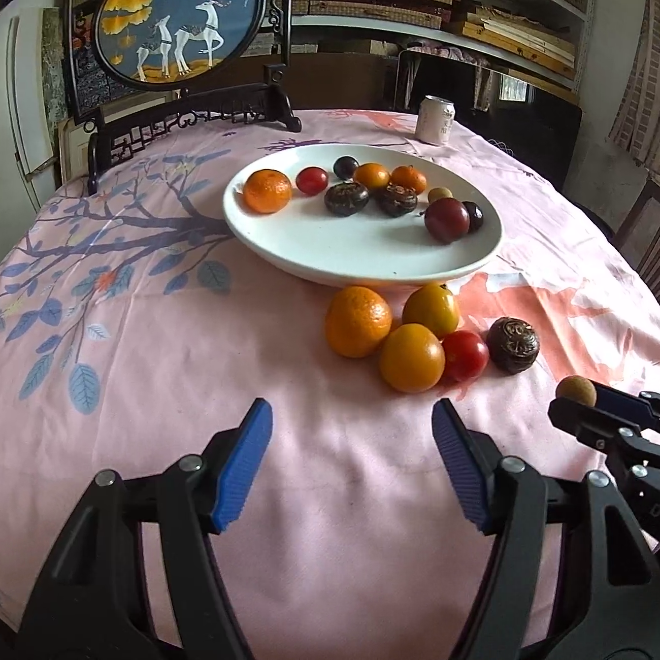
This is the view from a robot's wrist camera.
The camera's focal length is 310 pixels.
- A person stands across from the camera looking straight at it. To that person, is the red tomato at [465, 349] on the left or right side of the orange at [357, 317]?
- Left.
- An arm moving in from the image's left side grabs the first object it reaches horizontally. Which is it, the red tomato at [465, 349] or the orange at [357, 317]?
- The orange.
